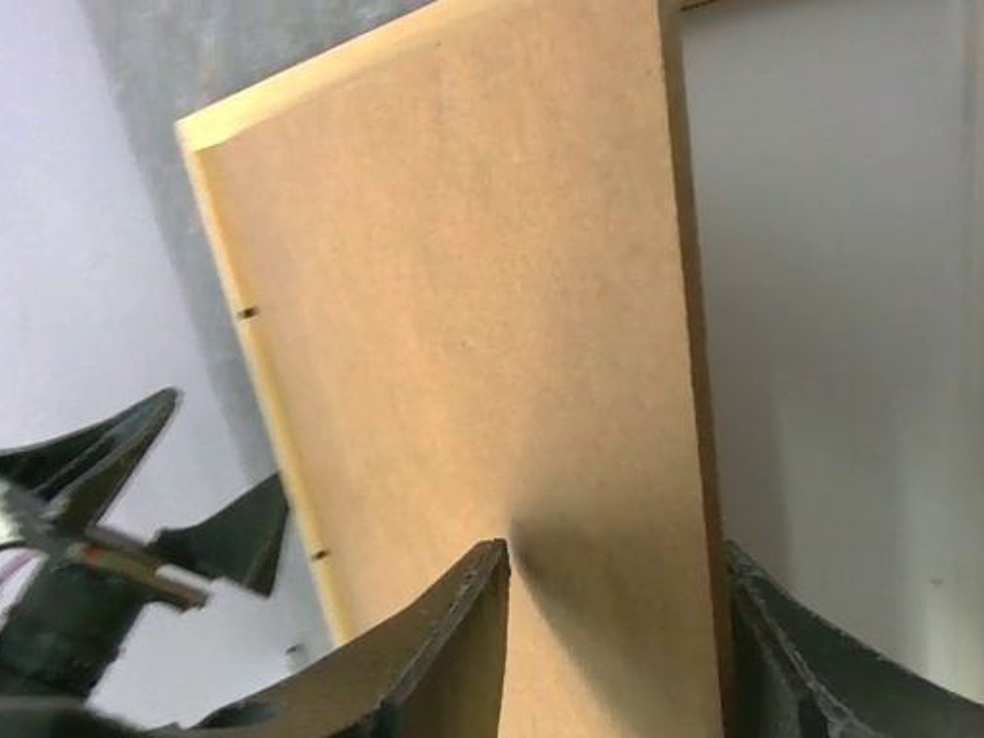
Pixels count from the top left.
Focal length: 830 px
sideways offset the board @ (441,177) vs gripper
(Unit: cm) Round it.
Left: 3cm.

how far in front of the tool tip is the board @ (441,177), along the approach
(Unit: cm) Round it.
5cm.

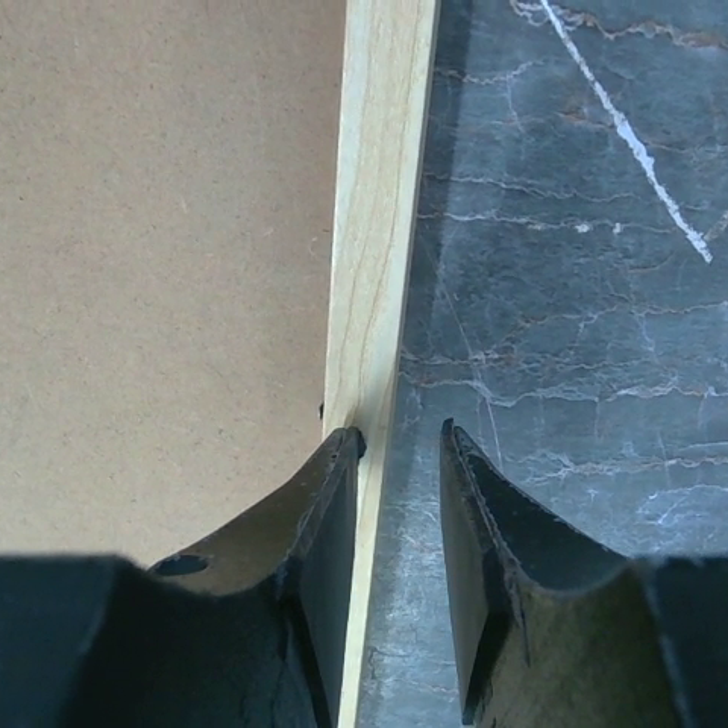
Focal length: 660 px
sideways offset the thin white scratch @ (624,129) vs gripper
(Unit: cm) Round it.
Right: 4cm.

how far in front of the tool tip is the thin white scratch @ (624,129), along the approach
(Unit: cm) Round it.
4cm.

